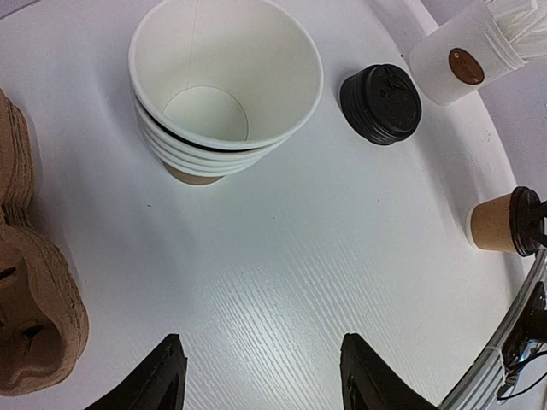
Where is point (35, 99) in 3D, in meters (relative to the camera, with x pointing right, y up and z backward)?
(-0.221, 0.097, -0.207)

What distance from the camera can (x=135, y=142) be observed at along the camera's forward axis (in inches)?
9.15

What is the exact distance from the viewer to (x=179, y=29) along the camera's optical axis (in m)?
0.125

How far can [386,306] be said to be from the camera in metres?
0.281

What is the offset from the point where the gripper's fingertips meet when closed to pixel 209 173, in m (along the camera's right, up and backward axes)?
(-0.030, 0.067, -0.063)

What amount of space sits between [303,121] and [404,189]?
0.246 metres

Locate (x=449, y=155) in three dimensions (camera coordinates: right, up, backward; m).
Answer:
(0.260, 0.063, -0.353)

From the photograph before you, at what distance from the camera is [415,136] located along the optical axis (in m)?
0.335

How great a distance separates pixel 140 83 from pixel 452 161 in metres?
0.405

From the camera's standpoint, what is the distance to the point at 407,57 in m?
0.364

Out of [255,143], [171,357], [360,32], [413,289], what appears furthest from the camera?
[360,32]

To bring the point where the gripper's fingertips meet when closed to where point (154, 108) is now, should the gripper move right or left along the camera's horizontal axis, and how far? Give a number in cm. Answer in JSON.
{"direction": "left", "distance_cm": 4.1}

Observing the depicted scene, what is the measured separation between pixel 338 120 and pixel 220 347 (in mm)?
253

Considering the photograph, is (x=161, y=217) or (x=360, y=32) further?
(x=360, y=32)

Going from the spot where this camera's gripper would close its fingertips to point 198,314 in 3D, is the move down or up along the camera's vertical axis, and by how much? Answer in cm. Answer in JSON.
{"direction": "down", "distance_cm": 4.3}

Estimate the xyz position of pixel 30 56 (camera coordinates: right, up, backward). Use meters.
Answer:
(-0.246, 0.150, -0.209)

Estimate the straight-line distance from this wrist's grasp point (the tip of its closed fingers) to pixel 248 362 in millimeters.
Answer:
164

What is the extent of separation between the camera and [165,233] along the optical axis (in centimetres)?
22.9

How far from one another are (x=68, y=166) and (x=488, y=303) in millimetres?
568

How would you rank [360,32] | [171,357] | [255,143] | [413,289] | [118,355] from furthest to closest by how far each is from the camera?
[360,32] → [413,289] → [118,355] → [255,143] → [171,357]

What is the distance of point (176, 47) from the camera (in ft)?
0.448

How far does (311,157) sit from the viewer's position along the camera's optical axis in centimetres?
28.1

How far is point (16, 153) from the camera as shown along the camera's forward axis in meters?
0.140

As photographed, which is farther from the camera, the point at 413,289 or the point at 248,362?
the point at 413,289

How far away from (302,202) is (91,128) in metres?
0.206

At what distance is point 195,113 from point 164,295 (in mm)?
145
